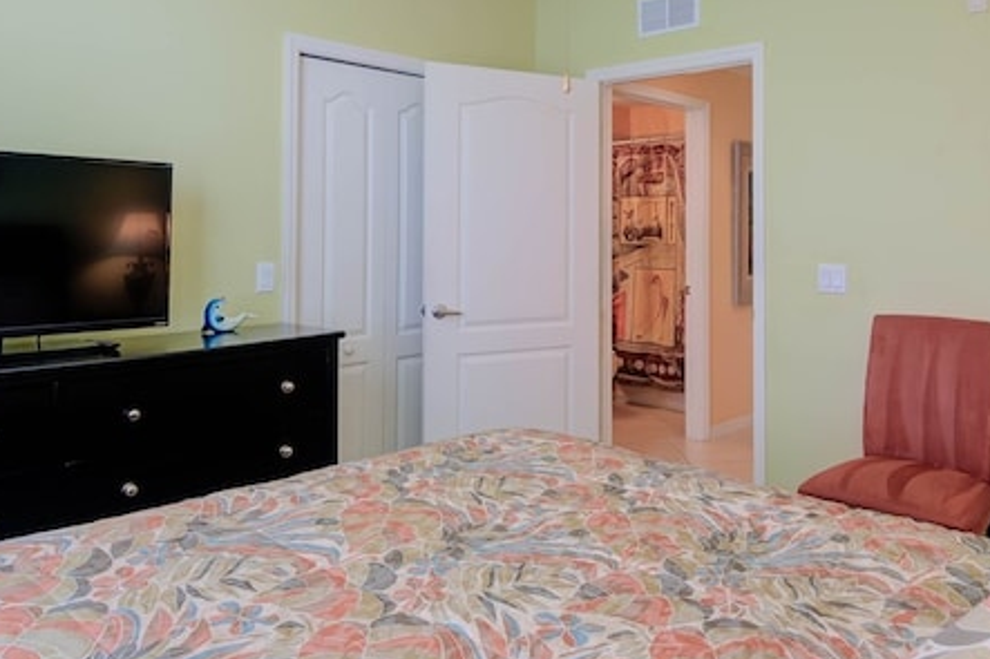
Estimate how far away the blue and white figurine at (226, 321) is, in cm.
269.3
